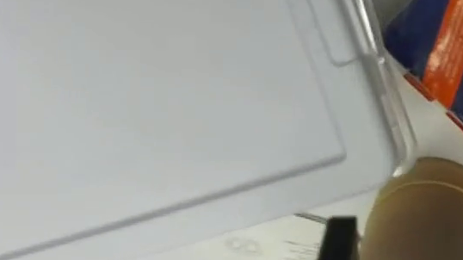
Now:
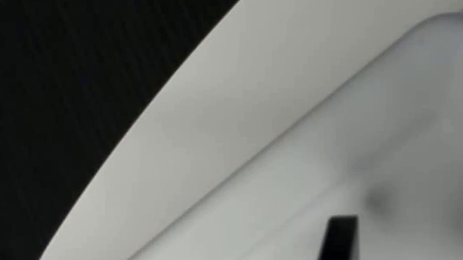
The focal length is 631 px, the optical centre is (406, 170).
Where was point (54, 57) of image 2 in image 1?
out of view
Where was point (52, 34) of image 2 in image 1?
out of view
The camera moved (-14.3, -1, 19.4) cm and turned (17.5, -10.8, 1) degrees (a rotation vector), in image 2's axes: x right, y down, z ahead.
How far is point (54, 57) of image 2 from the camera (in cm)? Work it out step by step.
Match in image 1: out of view, so can't triangulate
Depth ≈ 134.5 cm
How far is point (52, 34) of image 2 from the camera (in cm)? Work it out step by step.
Match in image 1: out of view, so can't triangulate
Depth ≈ 134.0 cm
